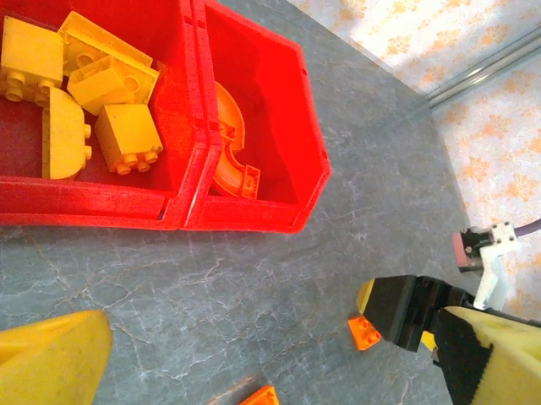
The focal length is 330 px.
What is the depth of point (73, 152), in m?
0.20
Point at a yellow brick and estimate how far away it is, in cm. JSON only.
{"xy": [127, 132], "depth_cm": 23.1}
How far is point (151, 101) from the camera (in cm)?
26.5
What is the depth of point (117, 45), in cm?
26.1
